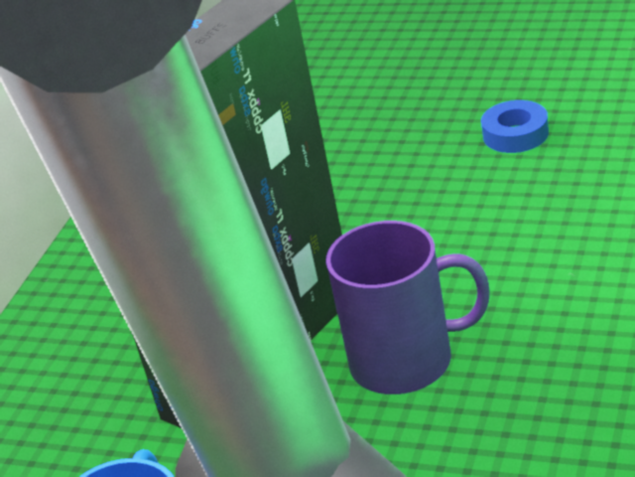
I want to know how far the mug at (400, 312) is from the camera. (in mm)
1041 mm
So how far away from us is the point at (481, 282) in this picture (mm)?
1074 mm
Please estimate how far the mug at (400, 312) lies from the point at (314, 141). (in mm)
153 mm
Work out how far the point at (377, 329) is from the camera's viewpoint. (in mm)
1051 mm
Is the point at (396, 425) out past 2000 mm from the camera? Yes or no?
No
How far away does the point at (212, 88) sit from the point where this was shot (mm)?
981 mm
